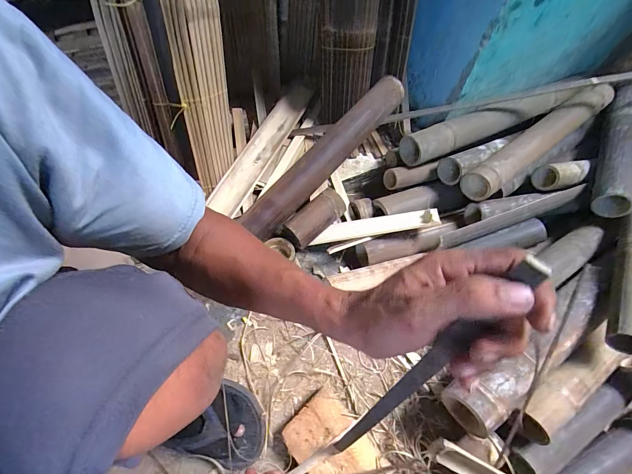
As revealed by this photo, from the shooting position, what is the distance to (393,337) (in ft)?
0.67

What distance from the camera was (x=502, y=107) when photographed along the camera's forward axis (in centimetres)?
77.4

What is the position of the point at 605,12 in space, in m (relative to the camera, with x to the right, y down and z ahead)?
(0.662, -0.513, 0.762)

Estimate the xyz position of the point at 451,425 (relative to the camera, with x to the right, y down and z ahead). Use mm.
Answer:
(247, 346, 577)

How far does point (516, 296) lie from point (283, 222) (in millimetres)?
533

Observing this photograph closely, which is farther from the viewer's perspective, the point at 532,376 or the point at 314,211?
the point at 314,211

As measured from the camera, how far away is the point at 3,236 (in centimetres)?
17.8

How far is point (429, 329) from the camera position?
19.2cm

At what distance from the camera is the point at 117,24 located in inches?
19.39

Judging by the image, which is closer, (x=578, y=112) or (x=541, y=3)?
(x=541, y=3)

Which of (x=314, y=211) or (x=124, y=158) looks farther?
(x=314, y=211)

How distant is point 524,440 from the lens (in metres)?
0.52

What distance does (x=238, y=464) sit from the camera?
1.663 ft

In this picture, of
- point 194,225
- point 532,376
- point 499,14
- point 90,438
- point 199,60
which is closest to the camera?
point 90,438

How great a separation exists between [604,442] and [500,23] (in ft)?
2.60

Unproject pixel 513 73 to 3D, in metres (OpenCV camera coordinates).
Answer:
(0.471, -0.389, 0.784)

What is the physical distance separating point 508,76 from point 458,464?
0.82 m

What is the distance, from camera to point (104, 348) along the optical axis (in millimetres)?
151

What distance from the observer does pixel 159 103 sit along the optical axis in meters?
0.55

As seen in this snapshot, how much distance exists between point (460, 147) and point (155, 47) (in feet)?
2.12

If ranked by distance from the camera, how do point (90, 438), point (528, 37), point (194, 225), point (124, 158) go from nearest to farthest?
1. point (90, 438)
2. point (124, 158)
3. point (194, 225)
4. point (528, 37)

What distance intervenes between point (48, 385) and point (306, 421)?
475 mm

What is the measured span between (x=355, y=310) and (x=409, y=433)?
47.8 cm
